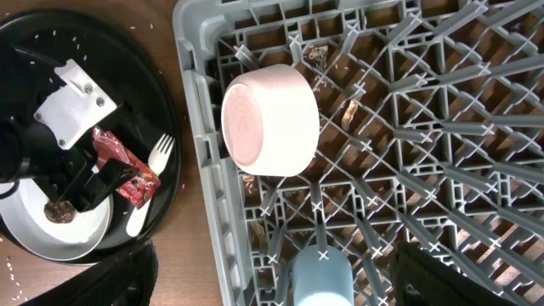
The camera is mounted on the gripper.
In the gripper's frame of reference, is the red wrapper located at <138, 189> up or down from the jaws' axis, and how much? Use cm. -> Move 12.9 centimetres down.
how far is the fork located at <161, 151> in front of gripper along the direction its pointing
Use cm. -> Close to 27.0 centimetres.
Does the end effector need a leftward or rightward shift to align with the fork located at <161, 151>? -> Left, I think.
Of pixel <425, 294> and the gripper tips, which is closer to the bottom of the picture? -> Pixel <425, 294> is nearer the bottom of the picture than the gripper tips.
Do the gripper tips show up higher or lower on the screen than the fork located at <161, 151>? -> In the image, the gripper tips appear lower than the fork located at <161, 151>.
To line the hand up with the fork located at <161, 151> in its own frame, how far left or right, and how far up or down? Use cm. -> The gripper should go 14.9 centimetres left and 8.4 centimetres down.
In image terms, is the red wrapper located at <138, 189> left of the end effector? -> Yes
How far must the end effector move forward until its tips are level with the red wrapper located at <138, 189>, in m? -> I'd say 0.244 metres.
